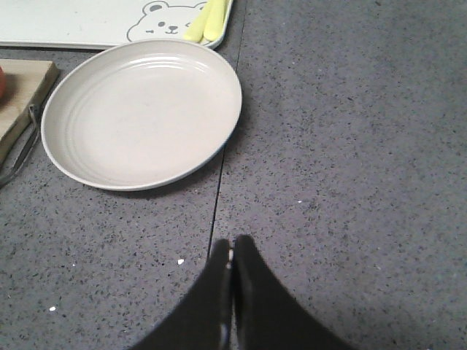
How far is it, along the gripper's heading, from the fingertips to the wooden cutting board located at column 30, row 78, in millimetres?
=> 317 millimetres
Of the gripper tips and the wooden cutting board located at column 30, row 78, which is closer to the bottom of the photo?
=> The gripper tips
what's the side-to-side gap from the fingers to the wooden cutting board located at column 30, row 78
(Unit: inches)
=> Left 9.1 inches
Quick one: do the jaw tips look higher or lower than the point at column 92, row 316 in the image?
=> Higher
